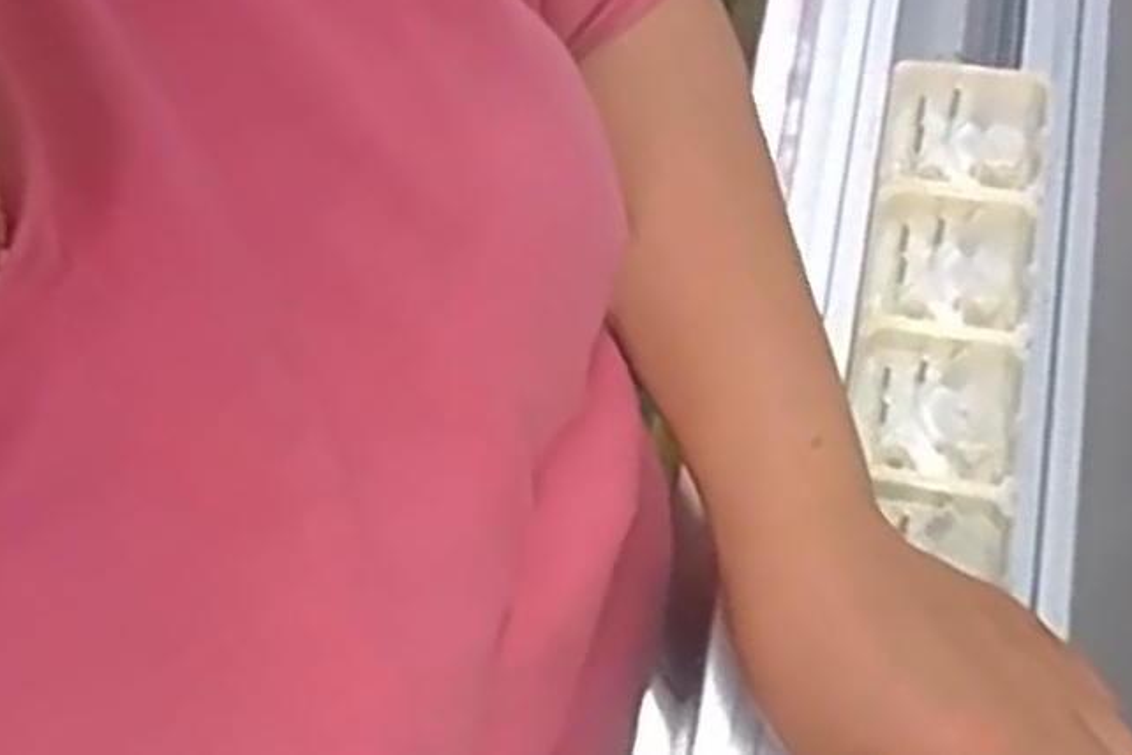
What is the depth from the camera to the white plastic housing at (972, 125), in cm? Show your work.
Edge pixels: (885, 125), (1043, 125)
Physical size across the view ≈ 5.4 cm
Size in pixels = 1043 − 885 = 158 px
Focal length ≈ 1410 px
Depth = focal length × physical size / size in pixels = 1410 × 5.4 / 158 = 48.2 cm
